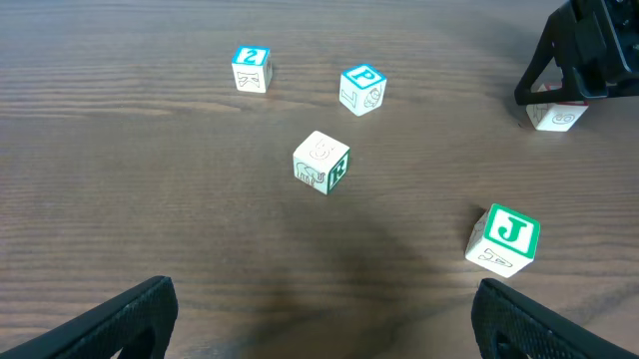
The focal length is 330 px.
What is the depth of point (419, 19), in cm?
40.5
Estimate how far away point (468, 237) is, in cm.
22.7
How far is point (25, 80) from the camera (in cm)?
31.6
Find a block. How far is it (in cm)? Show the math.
Location: (504, 237)
Edges: (492, 270), (517, 212)
Size in the image = sqrt((517 - 492)**2 + (270 - 212)**2) = 63 px
Real size ~ 4.0 cm
Distance from the camera = focal length * real size / size in the image = 330 * 4.0 / 63 = 21.0 cm
